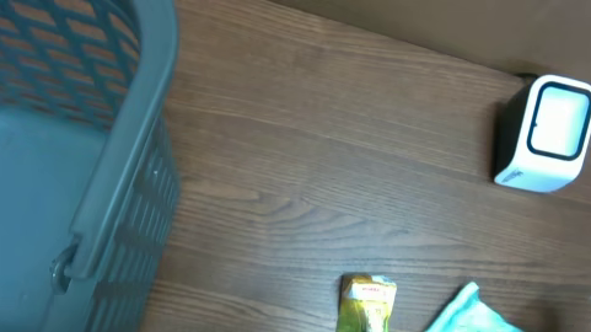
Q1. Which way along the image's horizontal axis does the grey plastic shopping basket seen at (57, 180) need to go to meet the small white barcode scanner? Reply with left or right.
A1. Right

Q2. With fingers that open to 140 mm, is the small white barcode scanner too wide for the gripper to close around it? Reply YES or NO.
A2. NO

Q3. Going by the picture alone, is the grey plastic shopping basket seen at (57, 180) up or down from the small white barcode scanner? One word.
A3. Down

